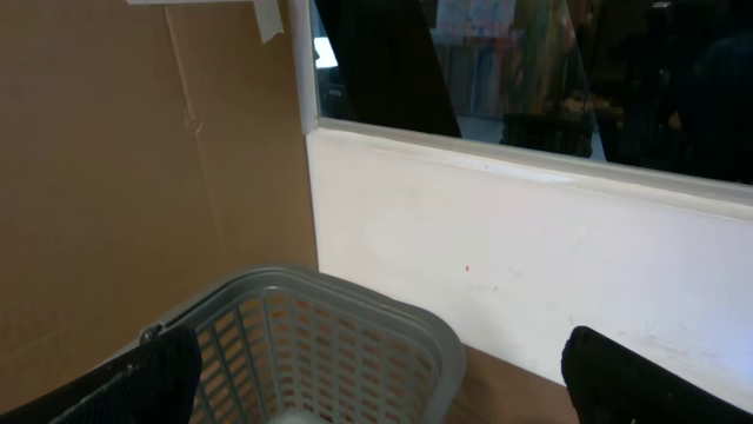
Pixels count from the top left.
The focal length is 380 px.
the grey basket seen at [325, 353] lateral side vs the fingertips: left
approach-axis distance from the gripper tips to the grey basket (cm): 29.3
